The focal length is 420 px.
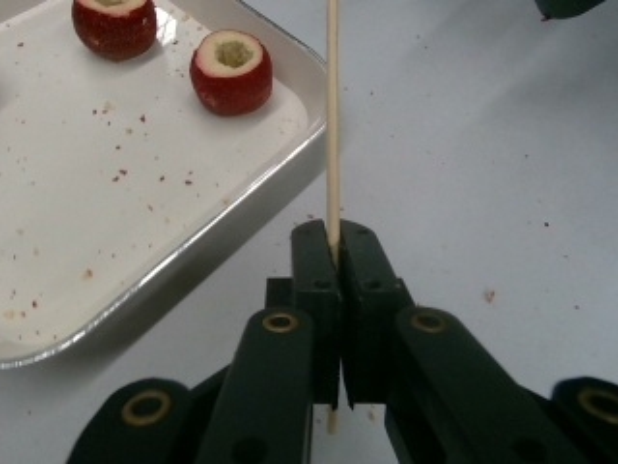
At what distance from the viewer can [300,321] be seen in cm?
7.0

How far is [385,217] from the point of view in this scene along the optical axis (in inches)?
6.02

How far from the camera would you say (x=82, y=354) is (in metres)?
0.120

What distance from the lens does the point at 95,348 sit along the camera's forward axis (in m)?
0.121

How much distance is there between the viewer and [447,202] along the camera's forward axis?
0.159m

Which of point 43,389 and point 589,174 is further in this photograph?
point 589,174

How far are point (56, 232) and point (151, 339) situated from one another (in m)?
0.048

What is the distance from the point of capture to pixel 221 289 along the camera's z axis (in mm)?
134

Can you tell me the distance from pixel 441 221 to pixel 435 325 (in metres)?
0.091

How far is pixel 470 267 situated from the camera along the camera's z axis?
5.80 inches

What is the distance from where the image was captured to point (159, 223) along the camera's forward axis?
13.8 cm

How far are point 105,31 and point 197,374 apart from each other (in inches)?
5.09

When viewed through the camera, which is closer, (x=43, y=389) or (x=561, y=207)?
(x=43, y=389)

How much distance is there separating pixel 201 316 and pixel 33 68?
0.407 ft

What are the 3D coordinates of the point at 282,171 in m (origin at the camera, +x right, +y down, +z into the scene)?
(-0.009, -0.020, 0.140)

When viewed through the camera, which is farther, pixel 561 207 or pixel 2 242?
pixel 561 207

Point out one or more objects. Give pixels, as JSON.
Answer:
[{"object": "thin wooden skewer", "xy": [333, 115]}]

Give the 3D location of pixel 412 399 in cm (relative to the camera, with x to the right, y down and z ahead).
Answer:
(1.6, 2.6, 6.6)
